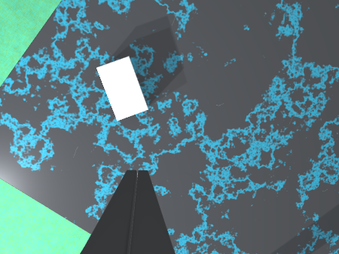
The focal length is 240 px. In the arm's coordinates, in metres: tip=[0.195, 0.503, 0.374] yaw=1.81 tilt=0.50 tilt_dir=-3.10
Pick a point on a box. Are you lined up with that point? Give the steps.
Box: at (122, 88)
Going straight down, the gripper lands at: (135, 115)
Gap right in the picture ~ -0.020 m
Gap up in the picture ~ 0.046 m
Picture right, in the arm's axes = (cos(yaw), sin(yaw)) = (cos(1.81), sin(1.81)) = (-0.237, 0.972)
Picture up, in the arm's axes = (-sin(yaw), cos(yaw)) = (-0.972, -0.237)
Move = gap right * picture right + gap up * picture up = -0.020 * (-0.237, 0.972) + 0.046 * (-0.972, -0.237) = (-0.040, -0.030) m
Goal = tip + move = (0.195, 0.503) + (-0.040, -0.030) = (0.155, 0.473) m
Distance to move = sqrt((-0.040)**2 + (-0.030)**2) = 0.050 m
Lined up (within 0.02 m)? 0.050 >= 0.02, so no
